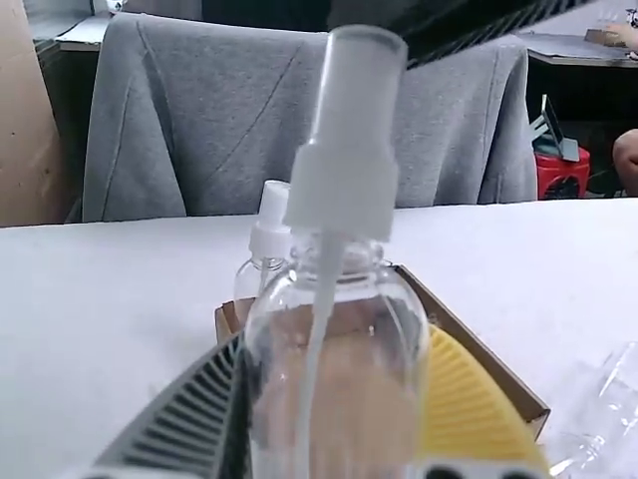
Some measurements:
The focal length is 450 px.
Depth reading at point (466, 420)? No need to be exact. approx. 9 cm
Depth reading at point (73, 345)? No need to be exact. approx. 32 cm
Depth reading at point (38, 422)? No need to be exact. approx. 28 cm
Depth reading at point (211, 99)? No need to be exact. approx. 48 cm
